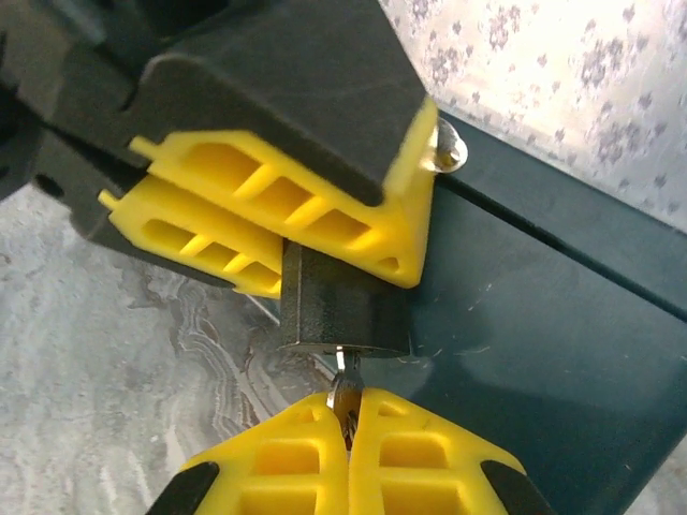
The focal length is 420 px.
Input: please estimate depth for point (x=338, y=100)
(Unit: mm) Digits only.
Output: 62
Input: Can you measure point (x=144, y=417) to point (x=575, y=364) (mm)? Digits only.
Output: 162
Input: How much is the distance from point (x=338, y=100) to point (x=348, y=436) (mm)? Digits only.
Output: 59
